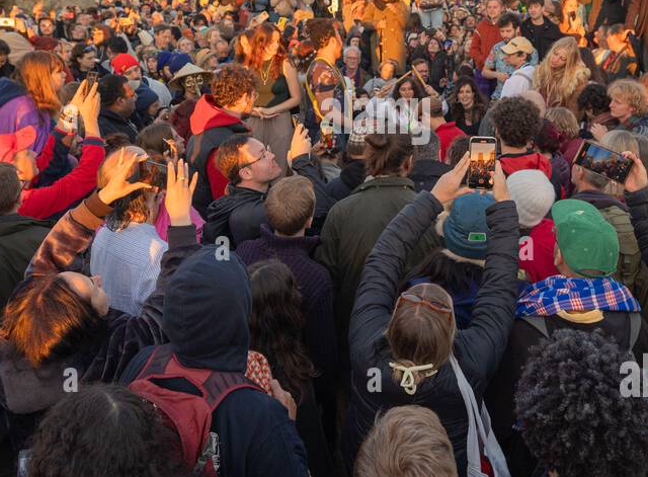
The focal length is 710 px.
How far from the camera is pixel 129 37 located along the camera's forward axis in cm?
1338

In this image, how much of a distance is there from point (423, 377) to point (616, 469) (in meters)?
0.67

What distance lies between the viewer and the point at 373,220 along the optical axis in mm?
3590

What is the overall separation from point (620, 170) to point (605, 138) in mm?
495

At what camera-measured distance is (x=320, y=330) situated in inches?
134

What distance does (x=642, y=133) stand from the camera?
470 centimetres

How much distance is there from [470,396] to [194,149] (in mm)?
2896

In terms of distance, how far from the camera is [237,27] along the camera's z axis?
13.7 m

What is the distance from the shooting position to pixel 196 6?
67.1ft

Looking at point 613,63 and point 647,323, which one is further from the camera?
point 613,63

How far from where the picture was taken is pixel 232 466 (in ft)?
7.05

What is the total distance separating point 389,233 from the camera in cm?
294

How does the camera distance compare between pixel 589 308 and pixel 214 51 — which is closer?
pixel 589 308

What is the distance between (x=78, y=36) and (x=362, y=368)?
9692 millimetres

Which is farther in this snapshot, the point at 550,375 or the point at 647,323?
the point at 647,323

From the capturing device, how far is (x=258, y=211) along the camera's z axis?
375 centimetres

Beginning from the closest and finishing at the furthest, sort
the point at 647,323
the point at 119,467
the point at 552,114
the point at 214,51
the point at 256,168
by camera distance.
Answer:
the point at 119,467 → the point at 647,323 → the point at 256,168 → the point at 552,114 → the point at 214,51

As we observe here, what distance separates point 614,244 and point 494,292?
48 cm

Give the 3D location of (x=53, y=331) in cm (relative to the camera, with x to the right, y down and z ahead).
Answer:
(-91, 31, 255)

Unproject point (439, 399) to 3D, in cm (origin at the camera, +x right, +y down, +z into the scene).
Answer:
(39, 54, 244)

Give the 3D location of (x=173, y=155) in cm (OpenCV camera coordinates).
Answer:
(-81, -46, 391)

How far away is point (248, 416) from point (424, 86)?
237 inches

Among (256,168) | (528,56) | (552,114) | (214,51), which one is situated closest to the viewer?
(256,168)
